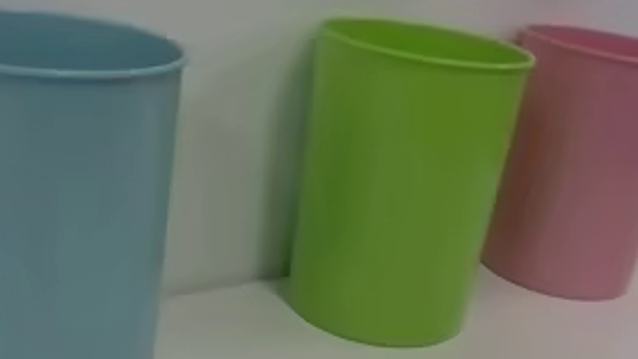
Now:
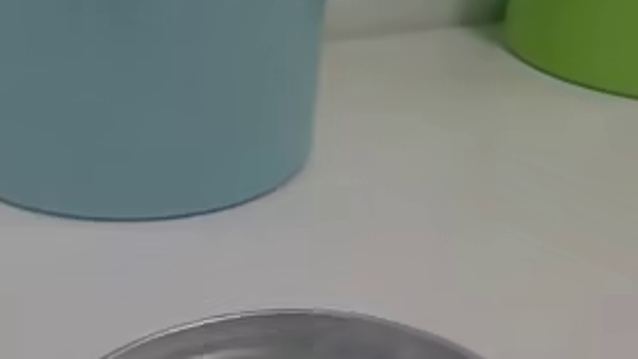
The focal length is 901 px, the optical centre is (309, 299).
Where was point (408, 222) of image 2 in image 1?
out of view
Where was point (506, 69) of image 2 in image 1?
[287, 319]
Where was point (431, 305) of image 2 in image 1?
out of view
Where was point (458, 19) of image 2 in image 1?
[258, 275]
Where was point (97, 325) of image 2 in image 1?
out of view
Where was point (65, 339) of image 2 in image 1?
out of view
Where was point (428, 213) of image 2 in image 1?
out of view
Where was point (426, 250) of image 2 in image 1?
out of view
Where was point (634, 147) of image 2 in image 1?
out of view
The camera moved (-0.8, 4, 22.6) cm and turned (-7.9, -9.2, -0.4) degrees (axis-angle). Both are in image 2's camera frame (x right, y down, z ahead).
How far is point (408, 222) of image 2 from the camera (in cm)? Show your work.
In image 1: out of view, so can't triangulate
Estimated depth ~ 33.3 cm
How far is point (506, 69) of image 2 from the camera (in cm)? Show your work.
In image 1: (287, 319)
Lens distortion: small
Corrected for the turn = (287, 319) rotated by (7.9, 9.2, 0.4) degrees = (433, 194)
Parallax in y = 194 - 69 = 125 px
Pixels from centre = 194 - 299 = -105 px
Depth = (focal length * move down - pixels from centre * move ahead) / parallax = (901 * 4 - (-105) * 22.6) / 125 = (3604 - (-2373)) / 125 = 5977 / 125 = 47.8 cm
